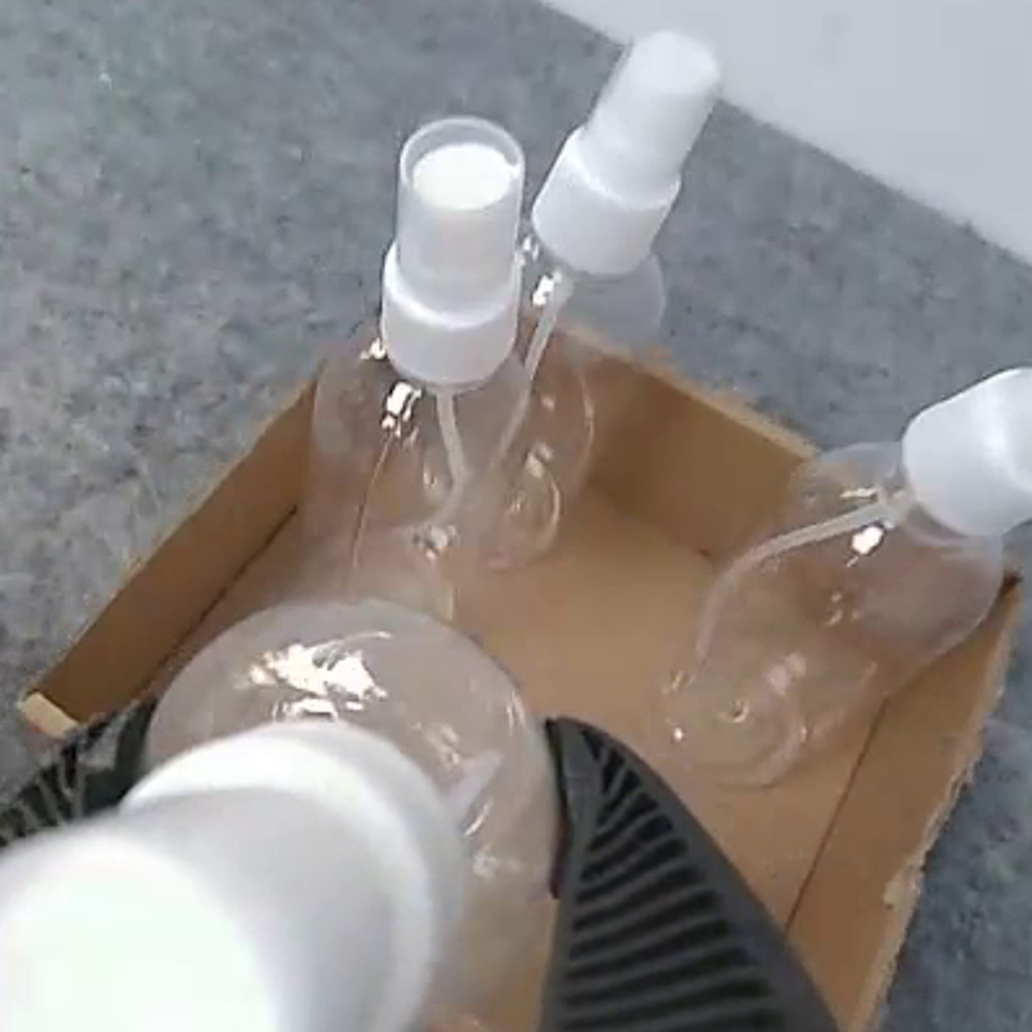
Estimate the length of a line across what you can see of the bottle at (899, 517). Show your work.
Actual size ≈ 3.7 cm
Edges: (846, 449), (979, 619)
Size in pixels = √((979 - 846)² + (619 - 449)²) = 216 px
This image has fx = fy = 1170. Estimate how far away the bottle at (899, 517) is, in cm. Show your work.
Depth = focal length · actual size / size in pixels = 1170 · 3.7 / 216 = 20.0 cm
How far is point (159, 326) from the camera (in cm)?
33.6
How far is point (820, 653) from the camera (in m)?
0.24
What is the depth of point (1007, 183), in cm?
39.1
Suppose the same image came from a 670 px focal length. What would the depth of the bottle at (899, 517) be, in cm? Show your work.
Depth = focal length · actual size / size in pixels = 670 · 3.7 / 216 = 11.5 cm
